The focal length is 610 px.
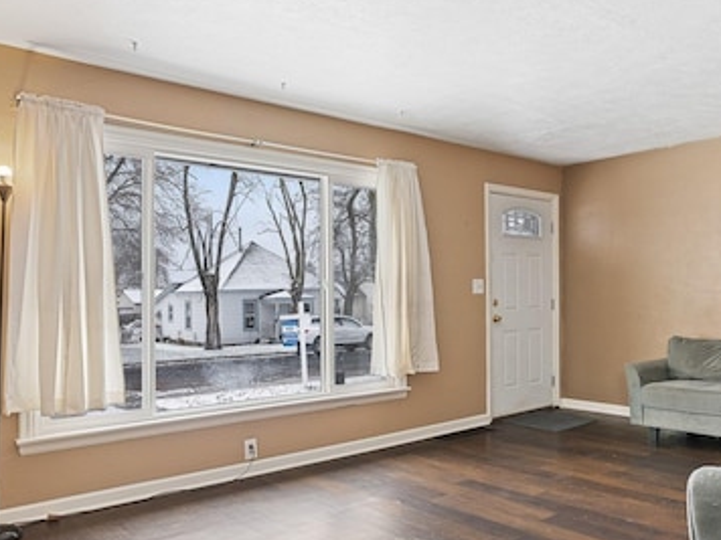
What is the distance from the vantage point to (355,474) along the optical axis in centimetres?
405

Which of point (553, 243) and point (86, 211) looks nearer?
point (86, 211)

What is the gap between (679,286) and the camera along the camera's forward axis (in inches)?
209

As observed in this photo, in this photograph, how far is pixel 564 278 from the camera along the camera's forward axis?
20.5 feet

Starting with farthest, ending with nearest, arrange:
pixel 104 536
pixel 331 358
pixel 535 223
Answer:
pixel 535 223, pixel 331 358, pixel 104 536

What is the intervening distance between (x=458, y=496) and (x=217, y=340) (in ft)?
6.17

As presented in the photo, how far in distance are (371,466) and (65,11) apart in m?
3.15

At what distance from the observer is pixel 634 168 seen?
5.66 meters

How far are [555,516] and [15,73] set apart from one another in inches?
144

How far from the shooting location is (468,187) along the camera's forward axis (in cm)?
548

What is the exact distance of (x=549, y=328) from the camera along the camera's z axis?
6166mm

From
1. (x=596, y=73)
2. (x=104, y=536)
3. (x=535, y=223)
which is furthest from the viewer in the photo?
(x=535, y=223)

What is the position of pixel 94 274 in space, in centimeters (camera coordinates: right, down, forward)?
(-141, 3, 349)

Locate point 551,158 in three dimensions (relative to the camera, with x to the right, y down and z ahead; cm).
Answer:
(191, -109, 596)

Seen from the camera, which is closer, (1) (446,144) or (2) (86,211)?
(2) (86,211)

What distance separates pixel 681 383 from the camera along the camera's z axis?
15.2 ft

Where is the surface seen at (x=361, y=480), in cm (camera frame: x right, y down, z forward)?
(2, 136, 390)

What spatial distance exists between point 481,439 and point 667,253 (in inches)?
96.8

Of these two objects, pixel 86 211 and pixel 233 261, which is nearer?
pixel 86 211

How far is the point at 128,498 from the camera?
3.65 metres

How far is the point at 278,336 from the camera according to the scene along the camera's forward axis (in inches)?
175

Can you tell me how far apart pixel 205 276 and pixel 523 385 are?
10.9 feet

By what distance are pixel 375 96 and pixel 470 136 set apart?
1.29m
